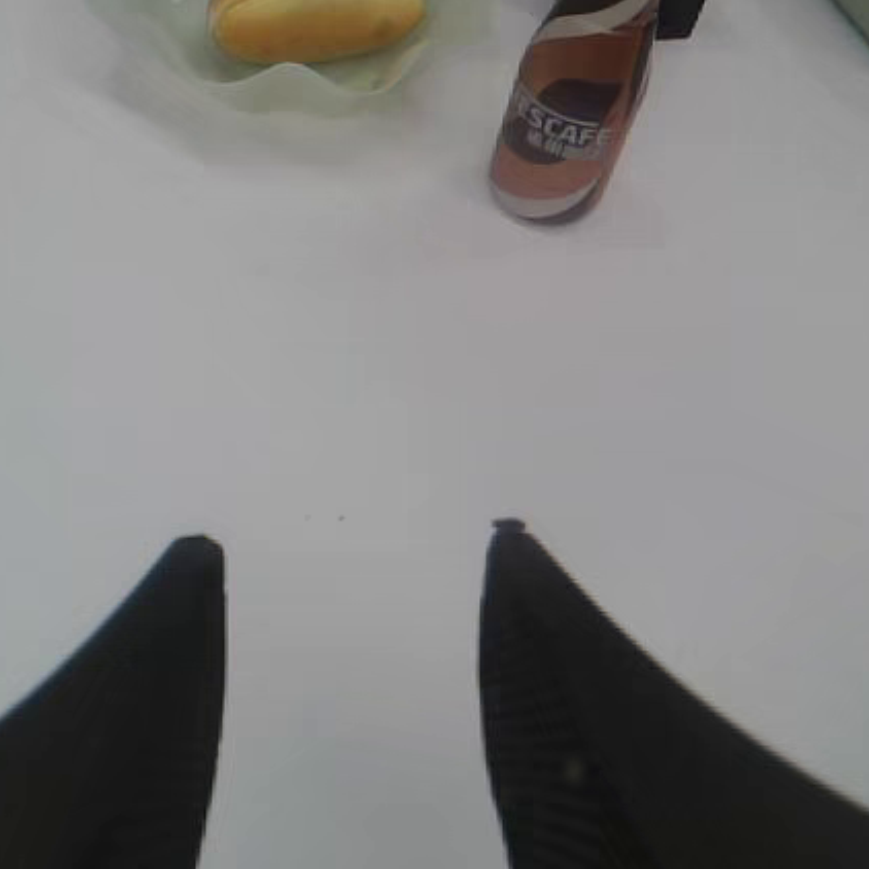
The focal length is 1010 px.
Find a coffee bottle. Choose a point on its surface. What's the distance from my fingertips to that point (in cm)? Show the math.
Where the fingertips would meet: pixel (355, 608), depth ≈ 12.0 cm
Coffee bottle: pixel (585, 64), depth ≈ 41.7 cm
Forward = object depth − fingertip depth = 41.7 − 12.0 = 29.7 cm
Right of the fingertips ≈ 10.0 cm
Down from the fingertips ≈ -14.5 cm
Straight-line distance = √(forward² + right² + down²) = √(29.7² + 10.0² + (-14.5)²) = 34.5 cm
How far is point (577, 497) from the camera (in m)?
0.40
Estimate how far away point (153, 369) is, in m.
0.42
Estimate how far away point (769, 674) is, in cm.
36.3
